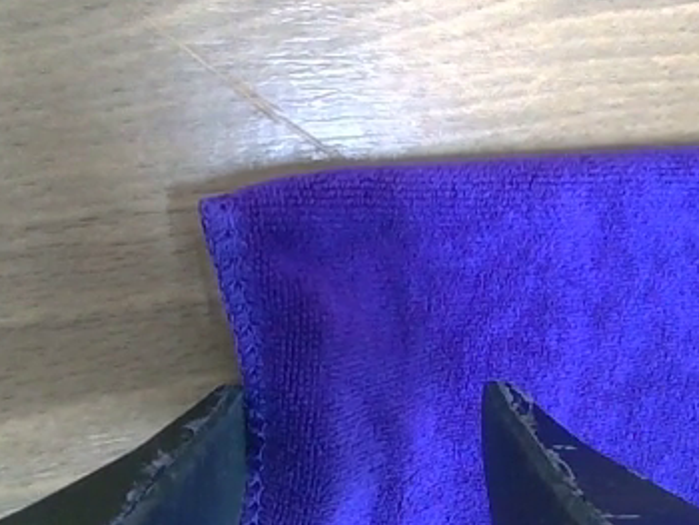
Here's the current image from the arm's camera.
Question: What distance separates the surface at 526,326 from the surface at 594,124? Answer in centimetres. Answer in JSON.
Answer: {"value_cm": 4.7}

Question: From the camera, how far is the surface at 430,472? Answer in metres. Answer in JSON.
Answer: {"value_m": 0.167}

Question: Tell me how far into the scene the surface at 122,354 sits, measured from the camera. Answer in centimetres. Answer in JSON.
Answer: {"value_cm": 14.3}

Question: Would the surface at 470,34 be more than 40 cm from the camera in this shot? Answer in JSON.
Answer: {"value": false}

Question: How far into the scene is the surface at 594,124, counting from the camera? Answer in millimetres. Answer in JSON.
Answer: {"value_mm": 173}

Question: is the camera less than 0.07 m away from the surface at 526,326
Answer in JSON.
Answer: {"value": false}

